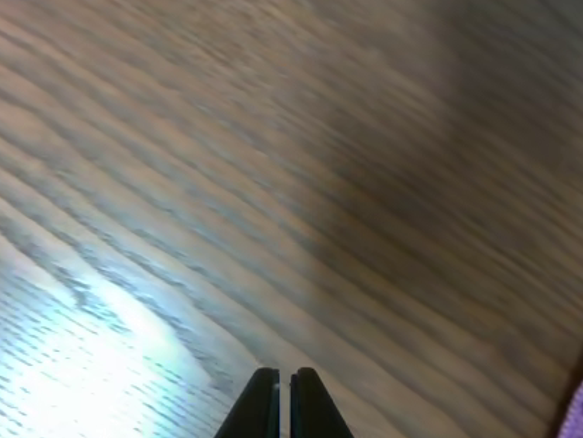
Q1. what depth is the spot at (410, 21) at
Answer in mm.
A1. 176 mm.

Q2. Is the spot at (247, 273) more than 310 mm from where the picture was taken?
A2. No.

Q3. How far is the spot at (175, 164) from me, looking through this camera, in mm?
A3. 172 mm.

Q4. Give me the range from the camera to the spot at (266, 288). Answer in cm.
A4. 18 cm.

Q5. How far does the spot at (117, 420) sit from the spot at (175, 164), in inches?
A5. 4 in.

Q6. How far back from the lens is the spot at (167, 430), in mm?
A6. 174 mm.

